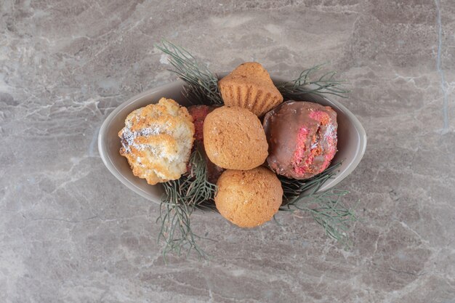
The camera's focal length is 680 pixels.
the pink frosted cookie at 300,138 width, estimated: 6.4 centimetres
the pine leaf sprig at 184,207 camera depth: 59.8 centimetres
width of the pine leaf sprig at 184,207 in scene: 4.5 centimetres
width (the round cookie at 248,196): 5.6 centimetres
the golden brown cookie at 158,141 camera distance: 56.0 centimetres
the white ceramic bowl at 174,91 long side: 22.9 centimetres
